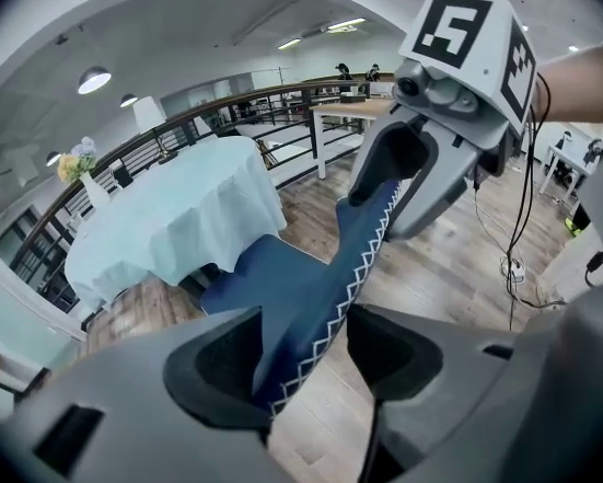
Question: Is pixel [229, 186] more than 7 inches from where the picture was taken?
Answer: Yes

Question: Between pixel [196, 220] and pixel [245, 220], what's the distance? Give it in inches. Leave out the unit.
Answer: 6.6

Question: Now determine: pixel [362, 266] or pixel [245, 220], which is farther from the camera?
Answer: pixel [245, 220]

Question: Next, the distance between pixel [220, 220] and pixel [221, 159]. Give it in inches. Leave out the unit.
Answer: 10.1

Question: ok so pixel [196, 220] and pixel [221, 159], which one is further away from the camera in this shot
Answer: pixel [221, 159]

